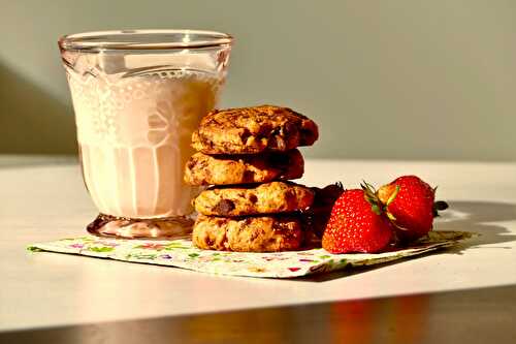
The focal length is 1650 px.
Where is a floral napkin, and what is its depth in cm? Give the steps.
Position in the image: (238, 259)
Edges: (28, 247), (468, 238)
Apparent size = √((468 − 28)² + (247 − 238)²) = 440 px
True size ≈ 20.6 cm
Depth = focal length × true size ÷ apparent size = 1650 × 20.6 ÷ 440 = 77.2 cm
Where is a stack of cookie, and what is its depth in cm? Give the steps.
Position in the image: (250, 179)
Edges: (240, 251), (259, 106)
Apparent size = √((259 − 240)² + (251 − 106)²) = 146 px
True size ≈ 6.9 cm
Depth = focal length × true size ÷ apparent size = 1650 × 6.9 ÷ 146 = 78.0 cm
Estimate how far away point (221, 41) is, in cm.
83.5
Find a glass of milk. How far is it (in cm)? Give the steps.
Position in the image: (141, 121)
Edges: (131, 237), (150, 30)
Apparent size = √((150 − 131)² + (237 − 30)²) = 208 px
True size ≈ 10.5 cm
Depth = focal length × true size ÷ apparent size = 1650 × 10.5 ÷ 208 = 83.3 cm
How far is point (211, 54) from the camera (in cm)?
83.9
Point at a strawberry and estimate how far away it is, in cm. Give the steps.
Position in the image: (410, 206)
Edges: (396, 179), (424, 235)
Apparent size = √((424 − 396)² + (235 − 179)²) = 63 px
True size ≈ 3.0 cm
Depth = focal length × true size ÷ apparent size = 1650 × 3.0 ÷ 63 = 78.6 cm
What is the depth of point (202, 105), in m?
0.840
